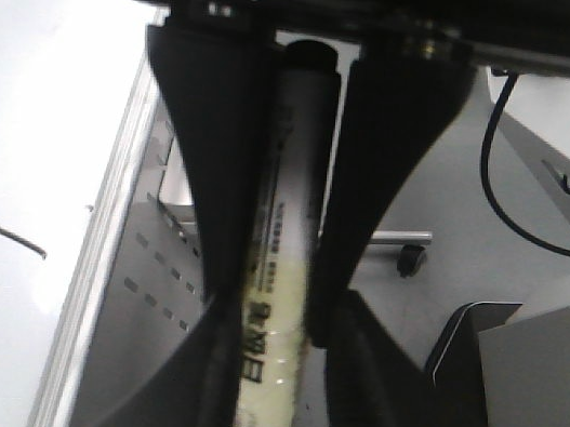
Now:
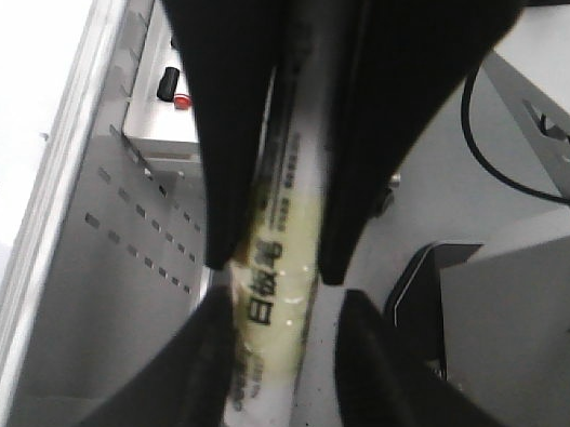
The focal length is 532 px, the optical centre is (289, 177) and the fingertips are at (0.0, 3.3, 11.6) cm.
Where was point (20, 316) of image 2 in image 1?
[67, 377]
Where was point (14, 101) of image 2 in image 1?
[63, 176]
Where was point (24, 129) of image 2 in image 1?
[70, 202]
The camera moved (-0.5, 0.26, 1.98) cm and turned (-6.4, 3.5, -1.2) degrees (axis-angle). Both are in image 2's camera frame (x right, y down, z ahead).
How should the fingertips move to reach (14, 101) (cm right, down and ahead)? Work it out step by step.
In image 1: (63, 176)
Lens distortion: small, but there's too little parallax to triangulate reliably
Estimated depth: about 28.4 cm
Right of the camera: about -14.5 cm
Down from the camera: about -4.0 cm
From the fingertips = (right, down, depth) - fingertips = (-14.5, -4.0, 28.4) - (0.0, 3.3, 11.6) = (-14.5, -7.3, 16.8) cm
Is that point where the fingertips would close? no
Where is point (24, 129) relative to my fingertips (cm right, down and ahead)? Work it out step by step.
In image 1: (70, 202)
Lens distortion: small, but there's too little parallax to triangulate reliably
Estimated depth: about 28.3 cm
Right of the camera = (x - centre x) * depth / focal length = (24 - 289) * 28.3 / 532 = -14.1 cm
Down from the camera = (y - centre y) * depth / focal length = (129 - 177) * 28.3 / 532 = -2.6 cm
From the fingertips = (right, down, depth) - fingertips = (-14.1, -2.6, 28.3) - (0.0, 3.3, 11.6) = (-14.1, -5.9, 16.7) cm
Is that point where the fingertips would close? no
